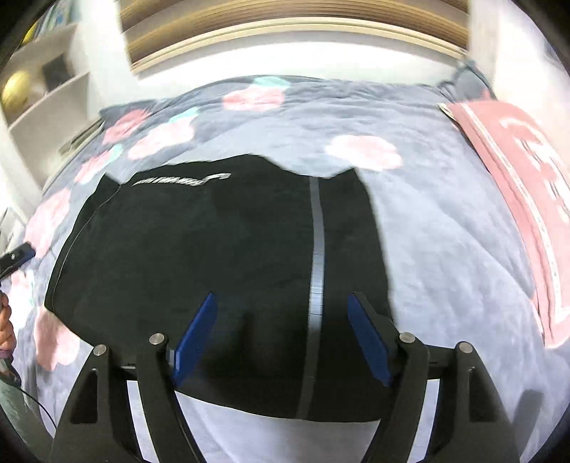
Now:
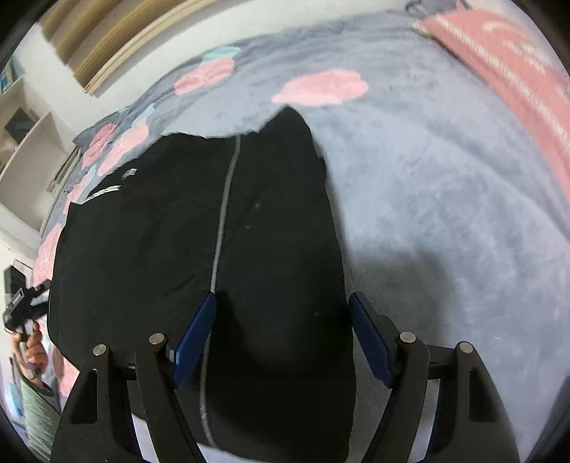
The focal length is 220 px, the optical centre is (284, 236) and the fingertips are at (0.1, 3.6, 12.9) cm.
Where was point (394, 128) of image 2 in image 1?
[417, 201]
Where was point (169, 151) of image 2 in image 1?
[261, 170]
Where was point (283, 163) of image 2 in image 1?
[359, 213]
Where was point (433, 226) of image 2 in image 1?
[434, 272]
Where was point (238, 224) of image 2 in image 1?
[332, 248]
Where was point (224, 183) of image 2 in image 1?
[312, 214]
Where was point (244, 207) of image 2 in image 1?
[335, 237]
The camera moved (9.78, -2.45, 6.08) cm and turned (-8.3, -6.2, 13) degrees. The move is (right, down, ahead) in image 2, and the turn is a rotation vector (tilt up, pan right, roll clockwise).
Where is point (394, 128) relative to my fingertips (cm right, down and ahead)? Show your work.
In image 1: (417, 201)
Lens distortion: too large to triangulate
Estimated depth ≈ 21.6 cm
Right of the camera ≈ 13.2 cm
Down from the camera ≈ -12.8 cm
Offset = (right, down, depth) − fingertips = (13.2, -12.8, 21.6) − (0.1, 3.6, 12.9) = (13.1, -16.4, 8.7) cm
Between the fingers? no
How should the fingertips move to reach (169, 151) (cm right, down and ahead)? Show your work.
In image 1: (261, 170)
Lens distortion: too large to triangulate
Estimated depth ≈ 18.4 cm
Right of the camera ≈ -11.4 cm
Down from the camera ≈ -8.4 cm
Offset = (right, down, depth) − fingertips = (-11.4, -8.4, 18.4) − (0.1, 3.6, 12.9) = (-11.5, -12.0, 5.5) cm
Between the fingers? no
